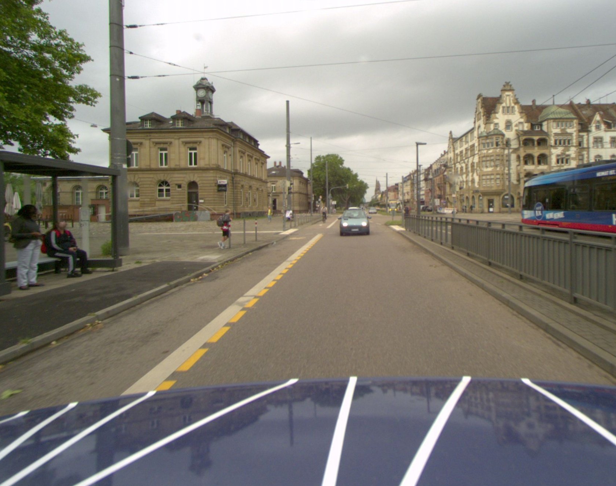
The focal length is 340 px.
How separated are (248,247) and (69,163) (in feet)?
47.5

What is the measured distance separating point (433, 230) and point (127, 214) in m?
37.5

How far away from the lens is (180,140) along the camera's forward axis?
127 ft

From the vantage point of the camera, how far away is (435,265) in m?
9.01

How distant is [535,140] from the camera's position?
56092mm

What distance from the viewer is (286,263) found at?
1053 centimetres

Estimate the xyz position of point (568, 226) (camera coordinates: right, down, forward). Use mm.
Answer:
(13165, -766, 15256)

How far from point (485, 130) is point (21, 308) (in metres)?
71.2

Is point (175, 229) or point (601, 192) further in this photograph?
point (175, 229)

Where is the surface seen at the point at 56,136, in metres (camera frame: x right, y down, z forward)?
(-13.45, -5.91, 19.86)

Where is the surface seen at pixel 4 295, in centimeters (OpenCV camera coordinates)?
(-488, 81, 637)

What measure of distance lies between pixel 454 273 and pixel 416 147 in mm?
10383

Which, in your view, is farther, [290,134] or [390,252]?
[290,134]

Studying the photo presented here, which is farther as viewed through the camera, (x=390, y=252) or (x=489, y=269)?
(x=390, y=252)

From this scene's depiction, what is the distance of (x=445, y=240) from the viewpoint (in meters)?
10.2

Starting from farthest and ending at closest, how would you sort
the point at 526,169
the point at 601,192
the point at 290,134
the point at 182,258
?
the point at 526,169, the point at 290,134, the point at 601,192, the point at 182,258

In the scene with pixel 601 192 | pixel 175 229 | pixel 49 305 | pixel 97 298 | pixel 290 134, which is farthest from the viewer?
pixel 290 134

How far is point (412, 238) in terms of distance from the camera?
15.3m

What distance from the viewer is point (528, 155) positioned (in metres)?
56.5

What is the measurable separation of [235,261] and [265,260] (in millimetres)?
944

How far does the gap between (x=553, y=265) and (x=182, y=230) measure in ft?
86.8

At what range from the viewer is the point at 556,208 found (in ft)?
54.1

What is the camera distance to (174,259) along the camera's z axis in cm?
1170
